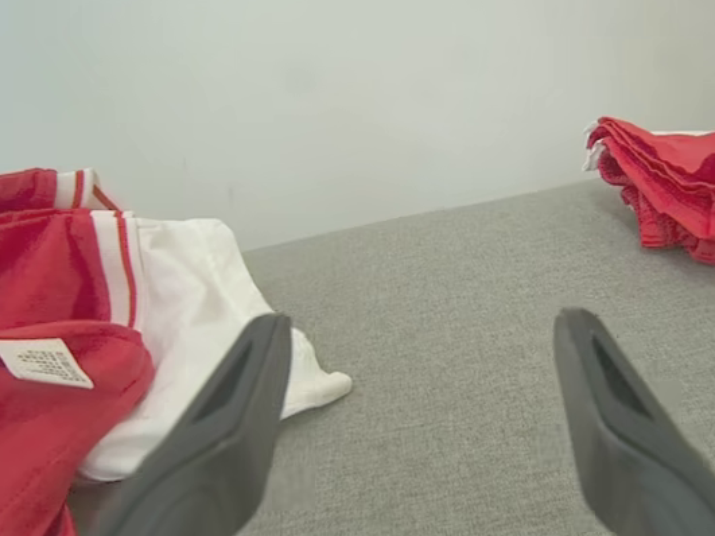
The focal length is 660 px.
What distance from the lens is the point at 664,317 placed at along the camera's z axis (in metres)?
0.292

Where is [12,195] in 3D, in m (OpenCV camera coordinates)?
(-0.147, -0.031, 0.307)

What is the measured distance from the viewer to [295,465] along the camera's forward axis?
0.264 metres

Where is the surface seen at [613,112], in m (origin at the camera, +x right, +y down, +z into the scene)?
(0.238, -0.146, 0.597)

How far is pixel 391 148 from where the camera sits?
24.46 inches

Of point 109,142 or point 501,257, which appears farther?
point 109,142

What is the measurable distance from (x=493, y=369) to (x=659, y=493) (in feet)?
0.709

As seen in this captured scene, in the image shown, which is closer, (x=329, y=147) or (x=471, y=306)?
(x=471, y=306)

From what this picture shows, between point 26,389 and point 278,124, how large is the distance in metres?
0.407

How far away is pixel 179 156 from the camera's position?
0.633 meters

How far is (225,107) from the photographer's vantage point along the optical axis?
61.4 centimetres

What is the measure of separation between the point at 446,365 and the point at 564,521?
10.0cm

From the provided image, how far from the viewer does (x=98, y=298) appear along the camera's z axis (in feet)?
1.062

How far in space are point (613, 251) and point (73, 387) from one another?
10.76 inches

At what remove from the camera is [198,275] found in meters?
0.327

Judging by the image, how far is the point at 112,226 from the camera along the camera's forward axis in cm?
32.4

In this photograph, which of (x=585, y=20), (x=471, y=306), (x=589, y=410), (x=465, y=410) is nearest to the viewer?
(x=589, y=410)

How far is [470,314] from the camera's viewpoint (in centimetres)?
33.0

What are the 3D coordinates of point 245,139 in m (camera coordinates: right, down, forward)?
(-0.098, -0.116, 0.625)

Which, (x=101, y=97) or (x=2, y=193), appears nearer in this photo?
(x=2, y=193)

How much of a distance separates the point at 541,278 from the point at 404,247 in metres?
0.105

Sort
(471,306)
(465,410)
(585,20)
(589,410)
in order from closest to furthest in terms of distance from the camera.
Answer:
(589,410), (465,410), (471,306), (585,20)

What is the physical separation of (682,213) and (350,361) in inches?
7.14
